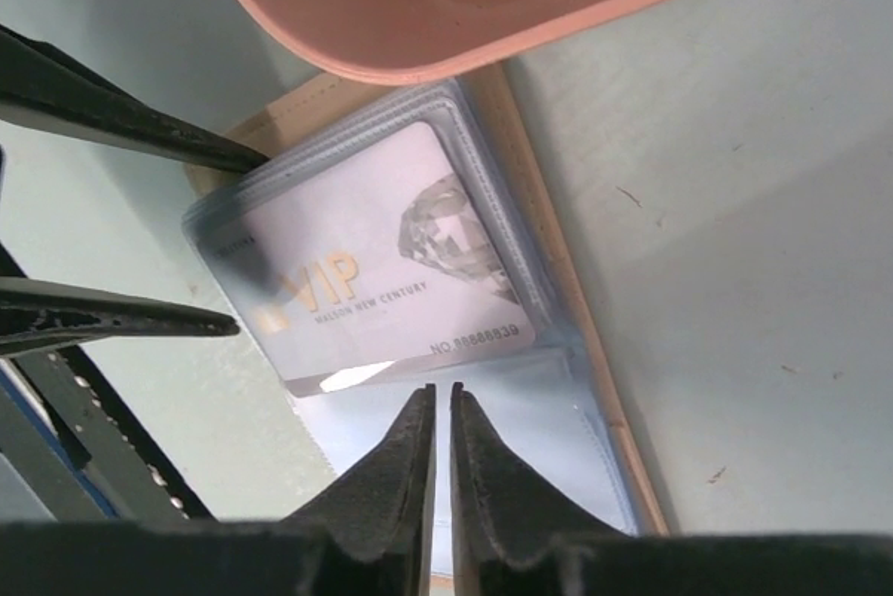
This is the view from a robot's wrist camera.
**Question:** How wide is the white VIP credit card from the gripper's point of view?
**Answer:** approximately 5 cm

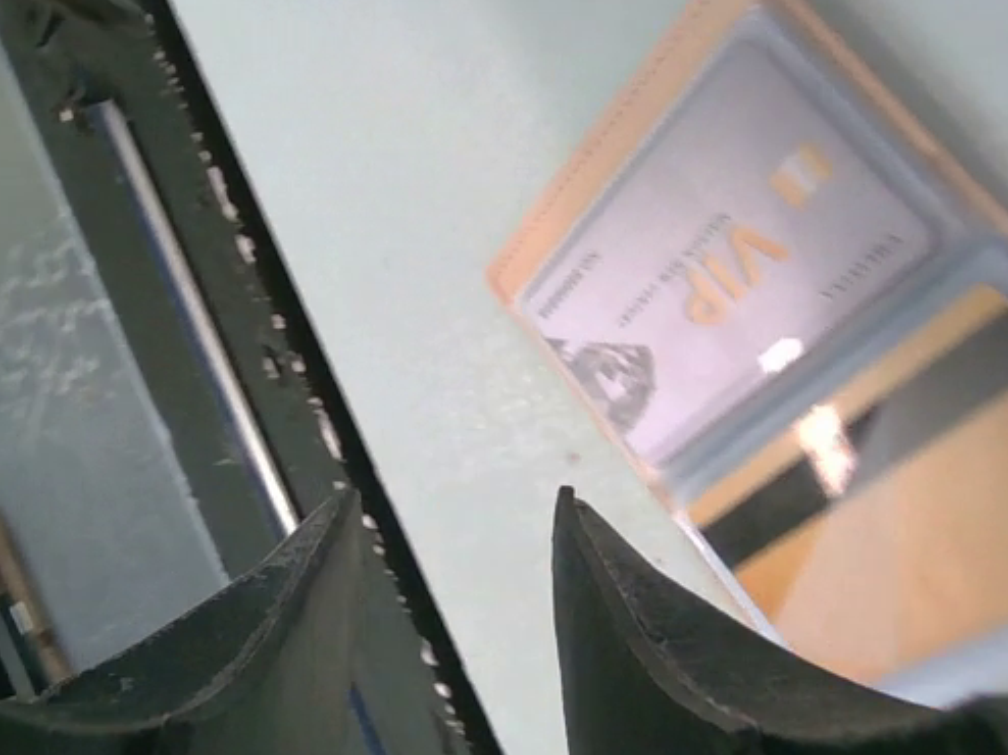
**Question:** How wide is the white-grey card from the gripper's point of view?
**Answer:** approximately 6 cm

